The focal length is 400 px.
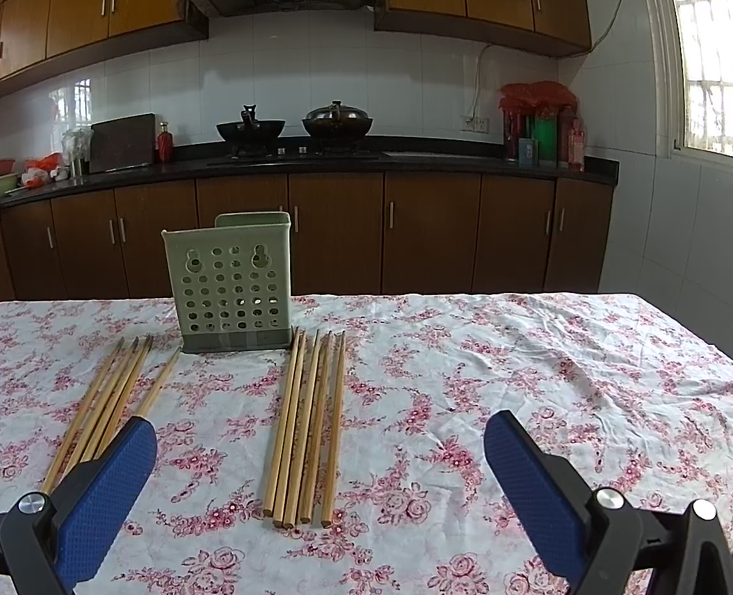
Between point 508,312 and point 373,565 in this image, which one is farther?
point 508,312

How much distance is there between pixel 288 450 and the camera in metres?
0.287

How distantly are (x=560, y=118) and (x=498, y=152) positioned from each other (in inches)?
16.93

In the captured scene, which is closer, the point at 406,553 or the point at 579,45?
the point at 406,553

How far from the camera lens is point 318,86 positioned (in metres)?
1.855

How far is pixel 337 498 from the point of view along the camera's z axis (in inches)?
9.85

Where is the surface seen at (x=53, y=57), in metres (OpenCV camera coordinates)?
(-1.533, -1.254, 1.242)

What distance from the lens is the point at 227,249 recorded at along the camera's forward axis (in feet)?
1.243

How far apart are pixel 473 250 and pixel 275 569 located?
1.624 metres

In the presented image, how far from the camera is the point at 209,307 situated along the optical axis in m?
0.403

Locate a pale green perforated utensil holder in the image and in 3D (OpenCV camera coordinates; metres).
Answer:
[230, 288], at (-0.143, -0.010, 0.399)

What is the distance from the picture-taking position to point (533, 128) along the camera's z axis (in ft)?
6.142

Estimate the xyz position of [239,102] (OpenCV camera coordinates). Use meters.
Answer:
(-0.644, -1.041, 1.832)

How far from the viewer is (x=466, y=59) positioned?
187.1cm

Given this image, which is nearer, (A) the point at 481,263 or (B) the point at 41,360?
(B) the point at 41,360

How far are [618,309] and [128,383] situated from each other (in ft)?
2.388

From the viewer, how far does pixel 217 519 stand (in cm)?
22.0

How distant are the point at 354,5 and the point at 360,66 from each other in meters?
0.356
